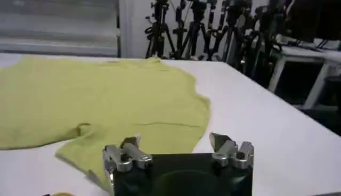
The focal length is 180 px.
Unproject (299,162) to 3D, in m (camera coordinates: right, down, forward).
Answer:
(0.187, 0.089, 0.255)

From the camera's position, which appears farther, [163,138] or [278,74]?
[278,74]

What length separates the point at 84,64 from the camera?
57.2 cm

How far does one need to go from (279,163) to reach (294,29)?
63.13 inches

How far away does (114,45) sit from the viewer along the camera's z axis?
3.639 feet

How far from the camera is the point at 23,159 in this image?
0.716ft

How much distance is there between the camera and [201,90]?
46.2 centimetres

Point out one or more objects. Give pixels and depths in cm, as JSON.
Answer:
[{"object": "shirt", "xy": [101, 100], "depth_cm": 36.6}]

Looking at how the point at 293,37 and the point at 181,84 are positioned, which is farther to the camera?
the point at 293,37

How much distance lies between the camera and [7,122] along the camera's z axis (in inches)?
10.96

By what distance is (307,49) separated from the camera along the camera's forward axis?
145.1 centimetres

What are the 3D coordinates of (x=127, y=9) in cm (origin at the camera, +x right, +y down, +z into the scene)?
(-36.1, -73.4, 140.7)

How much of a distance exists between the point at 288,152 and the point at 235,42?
1215 millimetres

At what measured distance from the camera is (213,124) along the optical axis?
325mm

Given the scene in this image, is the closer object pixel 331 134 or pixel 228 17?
pixel 331 134

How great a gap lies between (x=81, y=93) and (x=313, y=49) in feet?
5.702

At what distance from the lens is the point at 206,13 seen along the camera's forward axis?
151.2 cm

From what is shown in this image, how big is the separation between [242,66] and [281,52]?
1.064 ft
